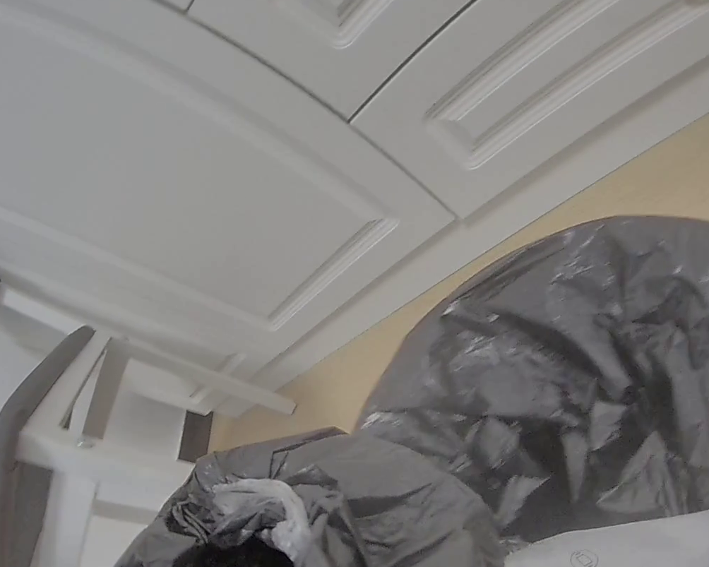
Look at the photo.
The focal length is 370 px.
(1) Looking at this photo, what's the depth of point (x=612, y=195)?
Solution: 0.394 m
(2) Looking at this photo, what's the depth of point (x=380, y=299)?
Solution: 0.585 m
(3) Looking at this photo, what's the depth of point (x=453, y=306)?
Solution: 0.166 m
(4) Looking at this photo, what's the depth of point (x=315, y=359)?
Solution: 0.711 m
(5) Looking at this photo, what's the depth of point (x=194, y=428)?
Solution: 1.043 m
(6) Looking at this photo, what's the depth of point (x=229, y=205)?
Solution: 0.439 m
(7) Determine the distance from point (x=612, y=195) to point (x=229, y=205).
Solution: 0.458 m
